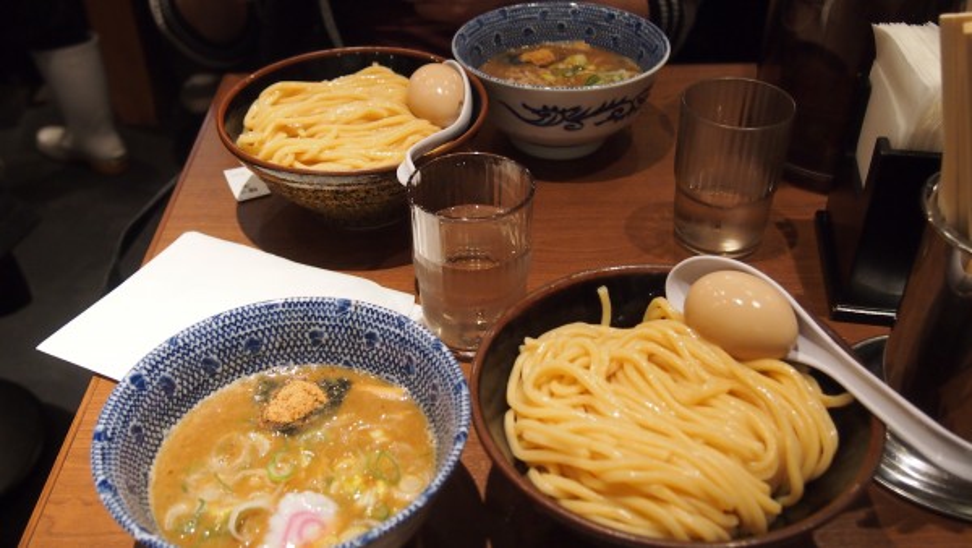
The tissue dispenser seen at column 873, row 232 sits 75.7 cm from the camera.
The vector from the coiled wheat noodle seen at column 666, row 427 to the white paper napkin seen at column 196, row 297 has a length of 31.7 cm.
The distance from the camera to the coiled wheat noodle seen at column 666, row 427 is 63.2 cm.
